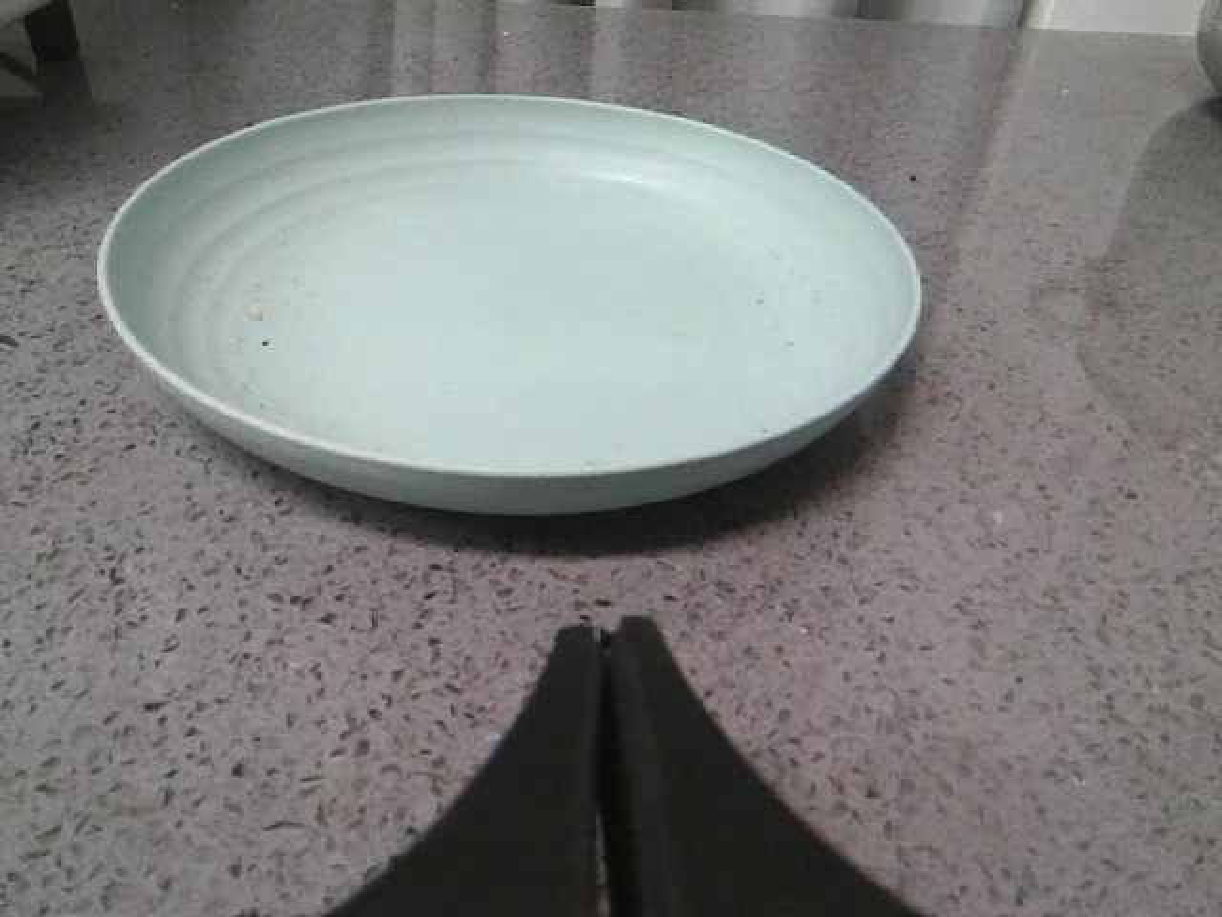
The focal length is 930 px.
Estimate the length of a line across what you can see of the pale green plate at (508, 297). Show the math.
Actual size ~ 18.4 cm
Edges: (98, 285), (917, 324)
Size in the image = sqrt((917 - 98)**2 + (324 - 285)**2) = 820 px
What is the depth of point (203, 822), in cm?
14.1
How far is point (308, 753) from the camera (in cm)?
15.1
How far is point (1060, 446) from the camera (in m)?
0.233
